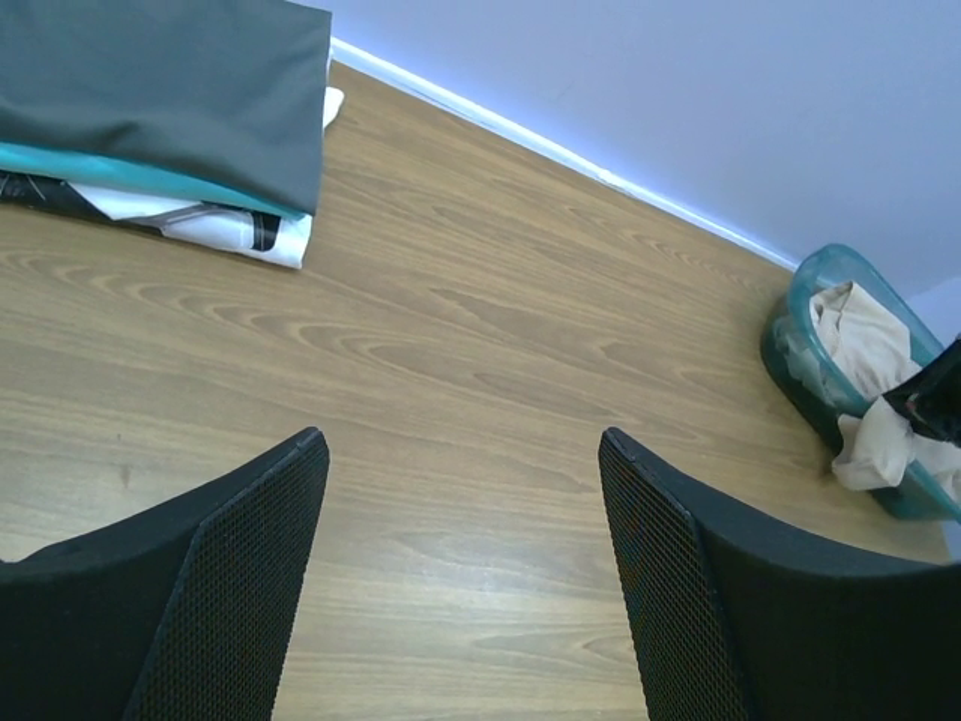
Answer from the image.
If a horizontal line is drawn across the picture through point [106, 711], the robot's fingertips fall above it.
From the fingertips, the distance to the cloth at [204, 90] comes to 38 centimetres.
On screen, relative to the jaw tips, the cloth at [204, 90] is higher.
